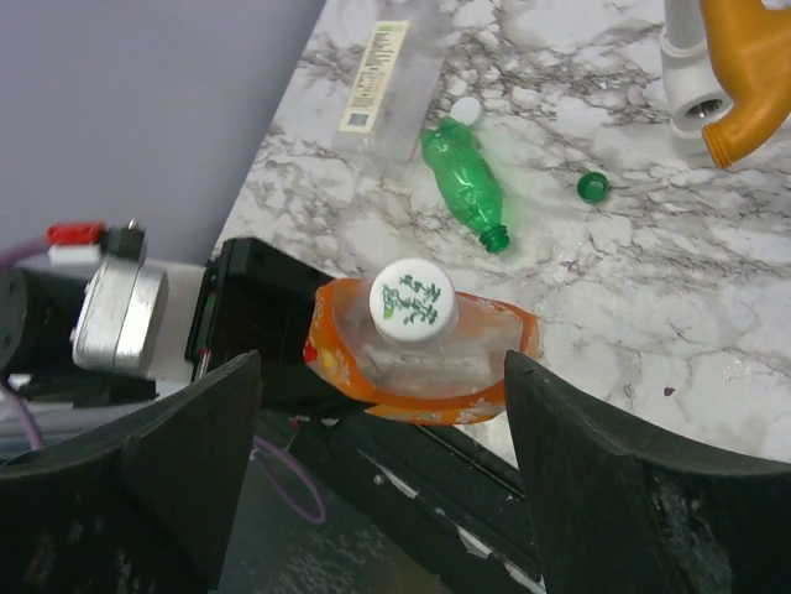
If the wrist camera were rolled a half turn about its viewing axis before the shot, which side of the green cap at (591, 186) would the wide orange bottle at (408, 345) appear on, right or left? right
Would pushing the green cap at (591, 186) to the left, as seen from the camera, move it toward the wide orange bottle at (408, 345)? yes
